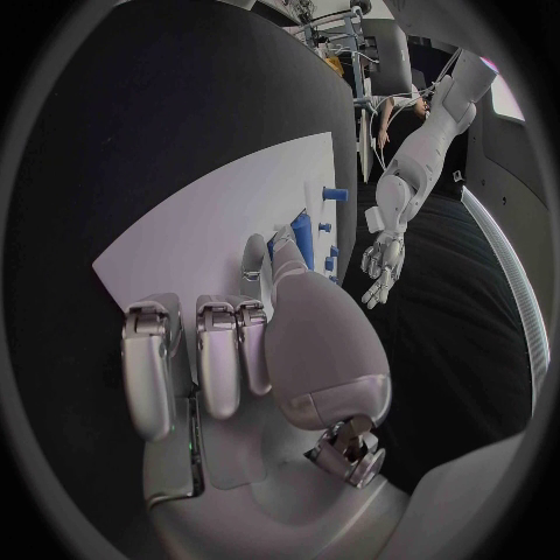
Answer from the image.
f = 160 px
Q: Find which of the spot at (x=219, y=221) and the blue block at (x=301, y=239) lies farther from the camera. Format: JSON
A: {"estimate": "blue block at (x=301, y=239)"}
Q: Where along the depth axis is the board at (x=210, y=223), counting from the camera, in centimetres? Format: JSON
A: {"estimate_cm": 10.9}
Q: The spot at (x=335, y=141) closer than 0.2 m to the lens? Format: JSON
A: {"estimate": false}
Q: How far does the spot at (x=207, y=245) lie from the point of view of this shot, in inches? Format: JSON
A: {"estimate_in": 4.3}
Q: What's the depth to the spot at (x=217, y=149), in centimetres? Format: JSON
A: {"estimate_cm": 10.0}
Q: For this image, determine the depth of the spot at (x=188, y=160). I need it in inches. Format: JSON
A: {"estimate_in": 3.4}
